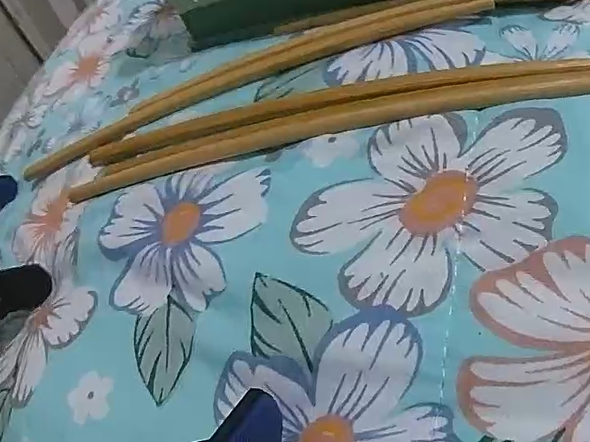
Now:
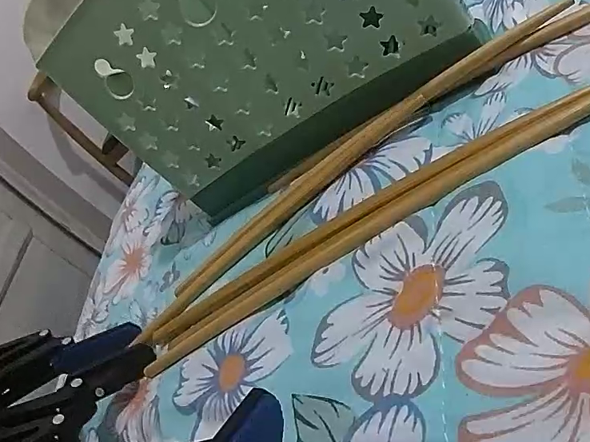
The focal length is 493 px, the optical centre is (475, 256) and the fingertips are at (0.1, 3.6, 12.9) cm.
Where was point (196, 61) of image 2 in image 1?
out of view
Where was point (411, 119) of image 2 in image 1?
[468, 14]
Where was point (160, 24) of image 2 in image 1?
out of view
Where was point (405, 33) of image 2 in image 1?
out of view
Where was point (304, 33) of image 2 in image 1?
out of view
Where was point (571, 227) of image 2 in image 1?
out of view
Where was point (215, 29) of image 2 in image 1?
out of view
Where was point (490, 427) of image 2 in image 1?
[498, 374]
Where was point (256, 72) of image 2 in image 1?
out of view
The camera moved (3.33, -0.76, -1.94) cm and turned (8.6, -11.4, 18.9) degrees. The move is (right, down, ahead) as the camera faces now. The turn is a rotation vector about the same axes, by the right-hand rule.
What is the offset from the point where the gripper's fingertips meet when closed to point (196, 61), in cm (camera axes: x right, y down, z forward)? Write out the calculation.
Same point in image 1: out of view, so can't triangulate
Estimated depth ≈ 18.0 cm
Right of the camera ≈ -12.3 cm
Down from the camera ≈ -8.7 cm
Offset = (right, down, depth) − fingertips = (-12.3, -8.7, 18.0) − (0.1, 3.6, 12.9) = (-12.4, -12.3, 5.1) cm
Would the fingertips close on that exact spot? no
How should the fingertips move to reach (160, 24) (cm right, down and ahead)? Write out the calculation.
Same point in image 1: out of view, so can't triangulate
Estimated depth ≈ 16.1 cm
Right of the camera ≈ -13.4 cm
Down from the camera ≈ -9.9 cm
Offset = (right, down, depth) − fingertips = (-13.4, -9.9, 16.1) − (0.1, 3.6, 12.9) = (-13.5, -13.5, 3.2) cm
Would the fingertips close on that exact spot? no
